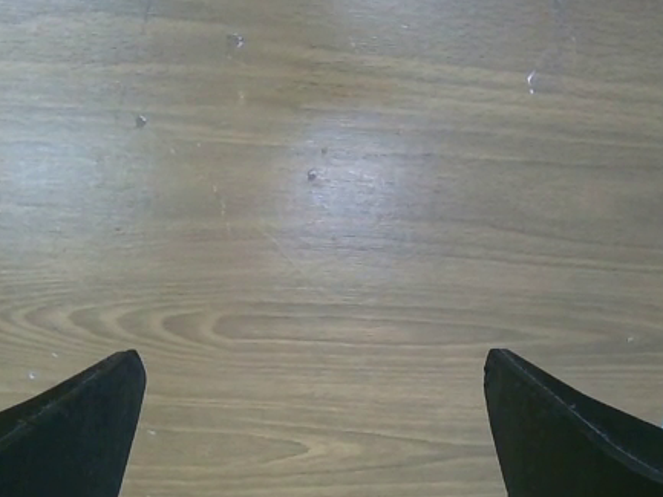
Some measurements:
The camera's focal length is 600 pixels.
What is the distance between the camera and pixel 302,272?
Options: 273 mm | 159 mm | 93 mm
273 mm
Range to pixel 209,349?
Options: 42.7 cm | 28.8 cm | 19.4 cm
28.8 cm
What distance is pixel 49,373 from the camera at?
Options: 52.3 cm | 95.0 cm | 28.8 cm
28.8 cm
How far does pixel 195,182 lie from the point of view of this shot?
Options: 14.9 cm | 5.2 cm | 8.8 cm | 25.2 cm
25.2 cm
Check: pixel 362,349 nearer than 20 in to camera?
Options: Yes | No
Yes
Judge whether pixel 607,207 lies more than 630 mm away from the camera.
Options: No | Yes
No
